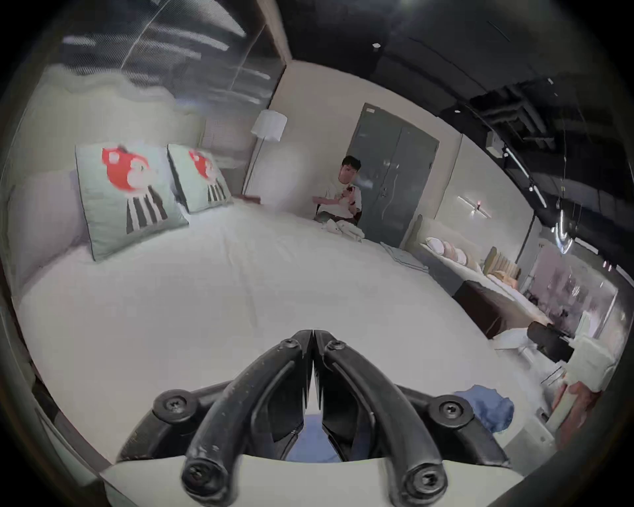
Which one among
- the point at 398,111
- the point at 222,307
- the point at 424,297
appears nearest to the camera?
the point at 222,307

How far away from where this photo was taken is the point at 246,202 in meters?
1.280

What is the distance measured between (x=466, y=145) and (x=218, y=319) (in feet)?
13.770

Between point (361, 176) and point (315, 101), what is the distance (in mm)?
1399

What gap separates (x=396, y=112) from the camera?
90.57 inches

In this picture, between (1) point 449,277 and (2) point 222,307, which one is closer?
(2) point 222,307

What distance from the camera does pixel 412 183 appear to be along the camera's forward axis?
274.3cm

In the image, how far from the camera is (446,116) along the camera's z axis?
7.373 feet

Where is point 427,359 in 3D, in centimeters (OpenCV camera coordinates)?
(30.1, 29.2, 40.1)

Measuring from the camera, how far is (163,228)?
505mm

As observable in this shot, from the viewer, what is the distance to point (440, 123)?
230.3 cm

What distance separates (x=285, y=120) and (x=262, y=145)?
32.39 inches

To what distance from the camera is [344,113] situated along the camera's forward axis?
2.338 metres

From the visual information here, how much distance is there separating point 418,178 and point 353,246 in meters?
2.492

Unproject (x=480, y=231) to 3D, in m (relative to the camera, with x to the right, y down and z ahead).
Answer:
(3.463, -0.470, 2.995)

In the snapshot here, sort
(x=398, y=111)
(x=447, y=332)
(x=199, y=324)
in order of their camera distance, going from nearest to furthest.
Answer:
(x=199, y=324) < (x=447, y=332) < (x=398, y=111)

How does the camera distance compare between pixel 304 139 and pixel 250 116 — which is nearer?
pixel 250 116

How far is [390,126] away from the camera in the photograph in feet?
7.868

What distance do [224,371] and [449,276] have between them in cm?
244.0

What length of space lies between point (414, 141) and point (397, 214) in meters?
1.300

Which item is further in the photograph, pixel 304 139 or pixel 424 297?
pixel 304 139

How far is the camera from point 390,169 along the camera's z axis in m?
2.675

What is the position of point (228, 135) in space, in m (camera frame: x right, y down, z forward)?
(-0.973, -1.279, 1.635)
